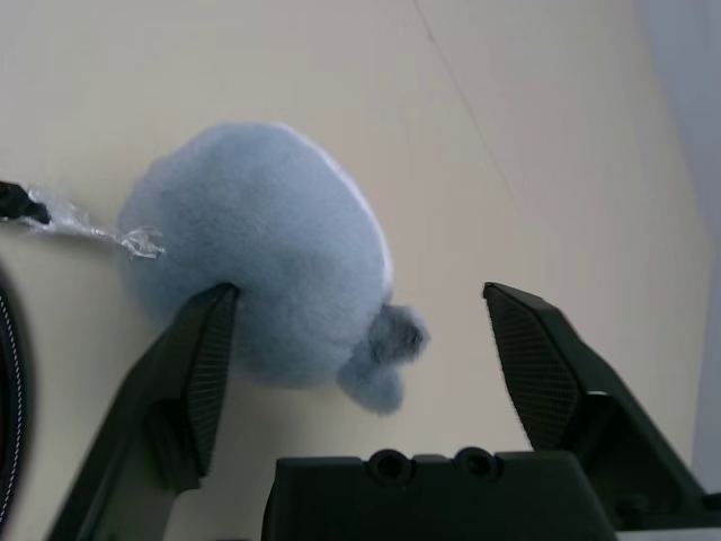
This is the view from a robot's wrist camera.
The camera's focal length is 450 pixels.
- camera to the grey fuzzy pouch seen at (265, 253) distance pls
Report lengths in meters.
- About 0.135m
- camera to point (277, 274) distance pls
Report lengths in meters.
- About 0.137m
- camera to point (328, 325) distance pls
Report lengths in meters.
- About 0.141m
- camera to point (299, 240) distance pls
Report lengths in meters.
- About 0.135m
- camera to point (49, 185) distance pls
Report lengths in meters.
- About 0.138m
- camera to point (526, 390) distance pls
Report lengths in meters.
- About 0.106m
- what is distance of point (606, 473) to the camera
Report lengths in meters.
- About 0.084m
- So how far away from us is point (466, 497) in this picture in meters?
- About 0.060m
